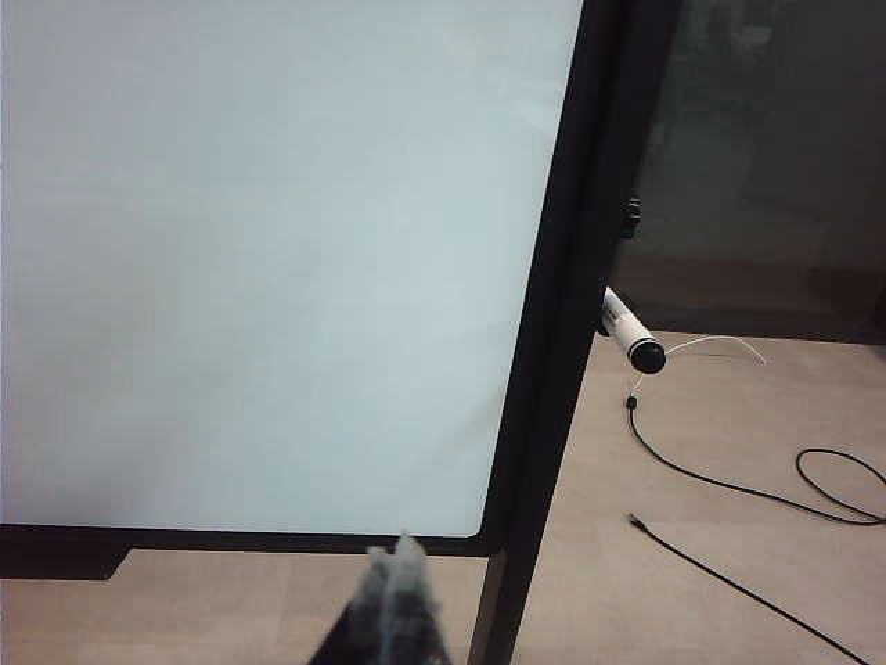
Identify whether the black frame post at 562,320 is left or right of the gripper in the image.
right

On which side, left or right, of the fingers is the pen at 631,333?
right

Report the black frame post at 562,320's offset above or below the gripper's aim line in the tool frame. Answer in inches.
3.1 down

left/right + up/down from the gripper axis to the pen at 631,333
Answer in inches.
3.4 right, then 2.7 down

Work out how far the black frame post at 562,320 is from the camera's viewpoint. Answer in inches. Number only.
12.3

